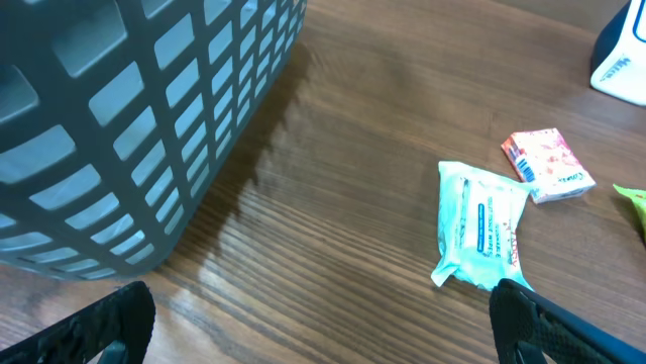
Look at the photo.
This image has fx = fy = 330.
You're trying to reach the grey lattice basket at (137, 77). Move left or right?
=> Left.
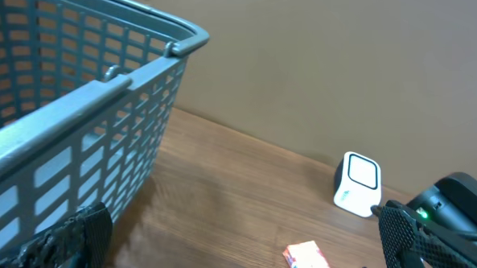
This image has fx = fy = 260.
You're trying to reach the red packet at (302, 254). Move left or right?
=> Right.
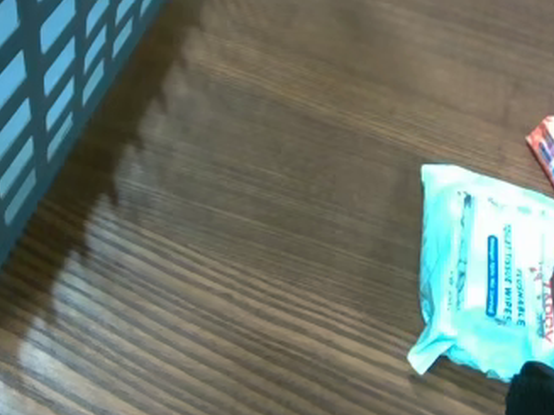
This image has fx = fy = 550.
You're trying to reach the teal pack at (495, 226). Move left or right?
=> Right.
